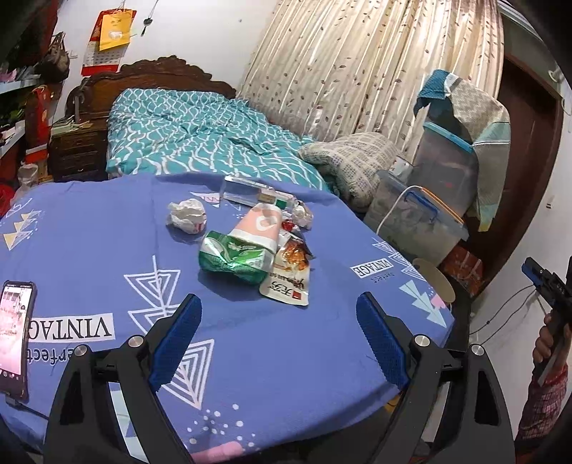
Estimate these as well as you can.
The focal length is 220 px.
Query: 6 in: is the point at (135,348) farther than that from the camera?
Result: no
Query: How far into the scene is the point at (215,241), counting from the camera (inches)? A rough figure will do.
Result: Roughly 12 in from the viewpoint.
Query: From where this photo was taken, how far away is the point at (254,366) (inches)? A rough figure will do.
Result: It's about 9 in away.
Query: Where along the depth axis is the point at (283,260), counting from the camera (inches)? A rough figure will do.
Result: 15 in or so.
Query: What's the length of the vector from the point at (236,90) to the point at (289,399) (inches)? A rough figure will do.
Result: My estimate is 109 in.
